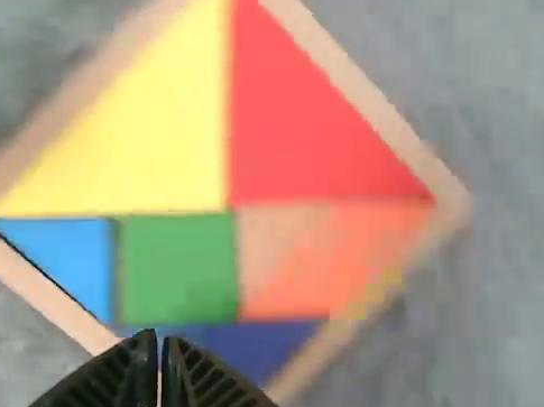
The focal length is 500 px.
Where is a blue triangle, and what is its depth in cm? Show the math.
Location: (70, 249)
Edge pixels: (46, 275), (93, 218)
Apparent span = √((93 - 46)² + (275 - 218)²) = 74 px
True span ≈ 2.3 cm
Depth = focal length · true span / apparent span = 500 · 2.3 / 74 = 15.5 cm
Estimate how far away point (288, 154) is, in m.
0.156
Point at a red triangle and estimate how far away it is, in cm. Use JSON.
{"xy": [302, 142], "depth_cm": 15.7}
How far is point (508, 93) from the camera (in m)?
0.174
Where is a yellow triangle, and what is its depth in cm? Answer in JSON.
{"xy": [145, 150], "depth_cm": 15.0}
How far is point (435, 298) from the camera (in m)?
0.180
